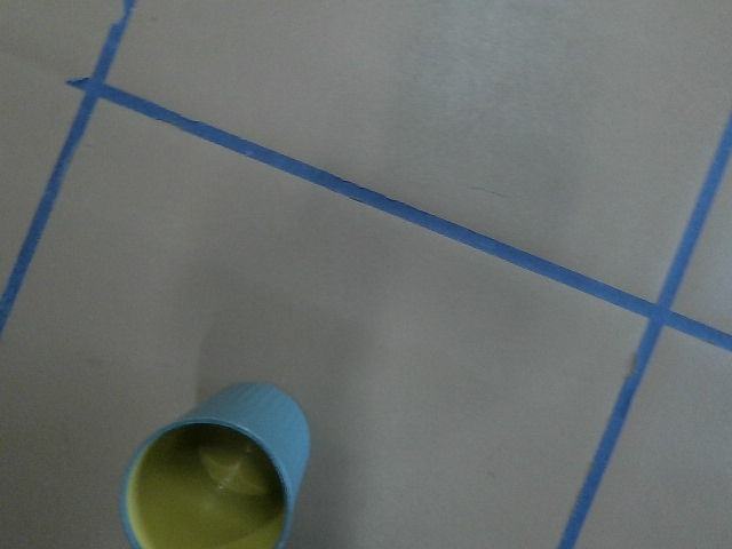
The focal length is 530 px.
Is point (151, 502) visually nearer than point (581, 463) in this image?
Yes

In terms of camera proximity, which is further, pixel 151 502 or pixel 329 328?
pixel 329 328

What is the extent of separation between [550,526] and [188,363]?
10.23 inches

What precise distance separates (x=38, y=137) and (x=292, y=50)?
0.179 meters

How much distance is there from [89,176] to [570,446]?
0.362 m

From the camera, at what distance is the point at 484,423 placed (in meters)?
0.345

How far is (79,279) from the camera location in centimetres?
35.0

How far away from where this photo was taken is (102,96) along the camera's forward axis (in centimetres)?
35.1

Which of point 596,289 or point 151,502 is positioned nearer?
point 151,502

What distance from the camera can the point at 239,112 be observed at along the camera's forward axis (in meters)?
0.349

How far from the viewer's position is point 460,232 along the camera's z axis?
345 mm

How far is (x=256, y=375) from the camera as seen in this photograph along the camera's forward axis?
1.141 feet

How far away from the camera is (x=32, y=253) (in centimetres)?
35.1

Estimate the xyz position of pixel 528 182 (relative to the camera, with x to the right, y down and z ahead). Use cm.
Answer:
(10.5, -5.9, 34.4)

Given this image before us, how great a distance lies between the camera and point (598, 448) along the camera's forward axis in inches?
13.50

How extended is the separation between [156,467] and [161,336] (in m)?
0.089

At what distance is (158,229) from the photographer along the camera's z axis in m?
0.350

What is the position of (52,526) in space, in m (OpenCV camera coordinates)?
(-0.210, 0.169, 0.350)

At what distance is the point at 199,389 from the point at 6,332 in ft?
0.444

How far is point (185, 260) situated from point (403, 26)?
209 millimetres

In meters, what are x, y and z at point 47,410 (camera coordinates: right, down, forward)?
(-0.213, 0.091, 0.351)
